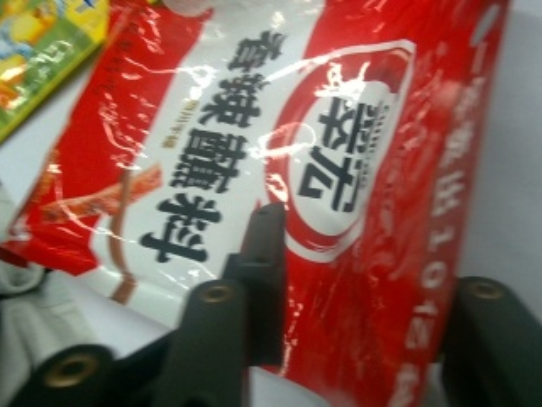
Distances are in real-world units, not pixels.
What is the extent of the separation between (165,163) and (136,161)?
0.042ft

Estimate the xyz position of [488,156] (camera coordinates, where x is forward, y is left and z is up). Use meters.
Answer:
(0.112, -0.070, 0.015)

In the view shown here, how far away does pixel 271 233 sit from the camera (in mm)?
87

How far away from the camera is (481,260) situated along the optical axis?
0.103 m

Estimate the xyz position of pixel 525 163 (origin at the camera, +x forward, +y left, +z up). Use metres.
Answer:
(0.107, -0.078, 0.012)

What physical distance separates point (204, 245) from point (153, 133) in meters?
0.060

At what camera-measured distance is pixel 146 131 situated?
0.162 m

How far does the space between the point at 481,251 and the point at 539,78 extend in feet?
0.203

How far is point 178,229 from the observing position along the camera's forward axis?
142 mm

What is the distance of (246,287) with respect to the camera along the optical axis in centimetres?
7.3

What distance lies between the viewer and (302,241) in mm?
109

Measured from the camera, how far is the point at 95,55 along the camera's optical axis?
21.9cm

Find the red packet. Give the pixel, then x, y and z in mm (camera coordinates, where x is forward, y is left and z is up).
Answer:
[336,153], at (126, -23, 17)

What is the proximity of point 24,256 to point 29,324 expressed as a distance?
0.293ft

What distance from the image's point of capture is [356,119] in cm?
12.0

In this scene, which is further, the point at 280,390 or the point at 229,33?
the point at 229,33

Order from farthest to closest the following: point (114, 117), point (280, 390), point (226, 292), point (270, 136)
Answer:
point (114, 117) > point (270, 136) > point (280, 390) > point (226, 292)
